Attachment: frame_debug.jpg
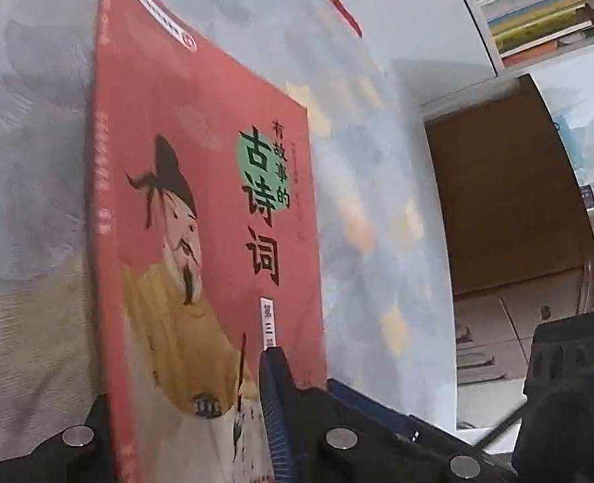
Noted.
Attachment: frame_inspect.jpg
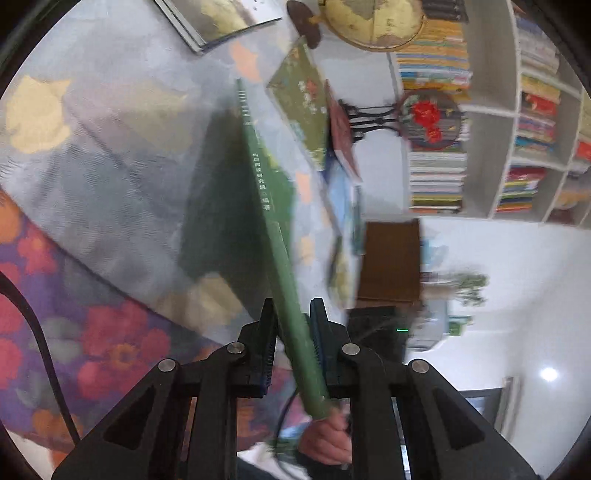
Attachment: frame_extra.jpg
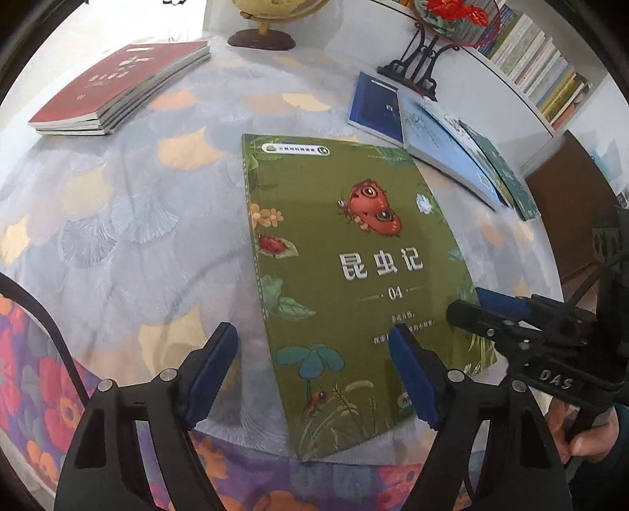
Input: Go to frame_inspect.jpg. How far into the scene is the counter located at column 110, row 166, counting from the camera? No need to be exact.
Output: Along the camera's viewing axis, the counter located at column 110, row 166 is 0.09 meters out.
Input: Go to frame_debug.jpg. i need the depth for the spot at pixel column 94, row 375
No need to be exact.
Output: As far as I can tell, the spot at pixel column 94, row 375 is 0.11 meters from the camera.
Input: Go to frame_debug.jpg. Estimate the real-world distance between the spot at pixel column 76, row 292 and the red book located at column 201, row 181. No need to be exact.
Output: A straight line from the spot at pixel column 76, row 292 to the red book located at column 201, row 181 would be 0.07 meters long.
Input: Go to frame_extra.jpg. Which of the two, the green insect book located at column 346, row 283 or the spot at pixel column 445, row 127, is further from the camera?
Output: Looking at the green insect book located at column 346, row 283 and the spot at pixel column 445, row 127, the one further back is the spot at pixel column 445, row 127.
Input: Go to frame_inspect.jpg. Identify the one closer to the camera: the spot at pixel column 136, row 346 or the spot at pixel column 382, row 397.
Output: Comparing the spot at pixel column 136, row 346 with the spot at pixel column 382, row 397, the nearer to the camera is the spot at pixel column 382, row 397.
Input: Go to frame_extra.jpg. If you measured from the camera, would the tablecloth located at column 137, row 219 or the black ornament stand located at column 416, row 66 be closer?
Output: From the camera's viewpoint, the closer of the tablecloth located at column 137, row 219 and the black ornament stand located at column 416, row 66 is the tablecloth.
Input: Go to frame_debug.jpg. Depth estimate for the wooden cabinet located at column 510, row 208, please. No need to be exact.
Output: The range from the camera to the wooden cabinet located at column 510, row 208 is 0.60 meters.
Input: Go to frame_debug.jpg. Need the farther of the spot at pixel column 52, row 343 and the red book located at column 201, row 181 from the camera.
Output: Between the spot at pixel column 52, row 343 and the red book located at column 201, row 181, the more distant from the lens is the red book located at column 201, row 181.
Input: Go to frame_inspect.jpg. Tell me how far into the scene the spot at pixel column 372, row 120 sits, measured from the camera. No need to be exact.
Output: The spot at pixel column 372, row 120 is at a depth of 0.56 meters.
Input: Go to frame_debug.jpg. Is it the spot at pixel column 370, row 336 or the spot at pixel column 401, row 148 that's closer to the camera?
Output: Weighing the spot at pixel column 370, row 336 against the spot at pixel column 401, row 148 for camera distance, the nearer is the spot at pixel column 370, row 336.
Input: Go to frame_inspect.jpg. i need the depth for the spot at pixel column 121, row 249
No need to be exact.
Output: The spot at pixel column 121, row 249 appears at a camera distance of 0.10 meters.
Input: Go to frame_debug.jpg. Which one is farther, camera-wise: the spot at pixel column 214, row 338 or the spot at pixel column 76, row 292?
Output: Between the spot at pixel column 214, row 338 and the spot at pixel column 76, row 292, the one lying at greater depth is the spot at pixel column 214, row 338.
